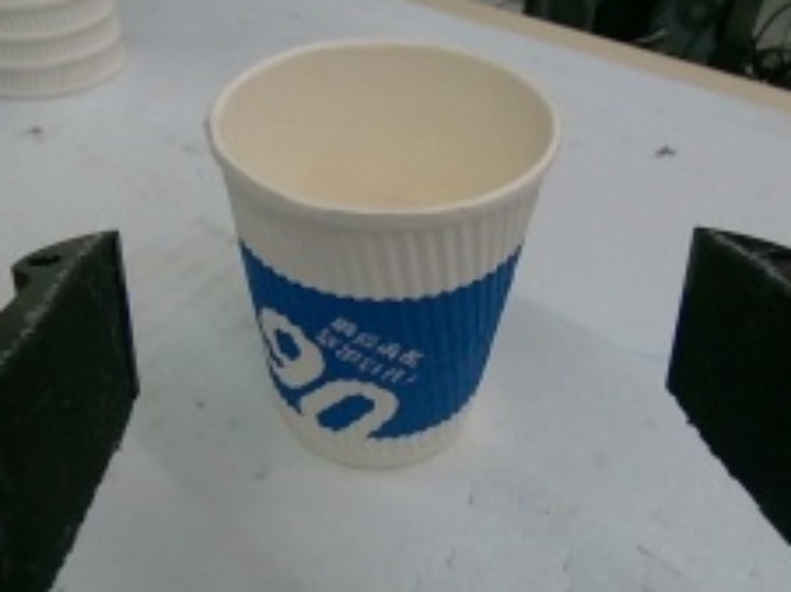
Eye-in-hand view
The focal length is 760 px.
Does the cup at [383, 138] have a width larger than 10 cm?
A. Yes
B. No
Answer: B
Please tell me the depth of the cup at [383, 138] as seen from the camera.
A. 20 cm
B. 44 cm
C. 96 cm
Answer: A
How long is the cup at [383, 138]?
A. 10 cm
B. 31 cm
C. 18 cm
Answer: A
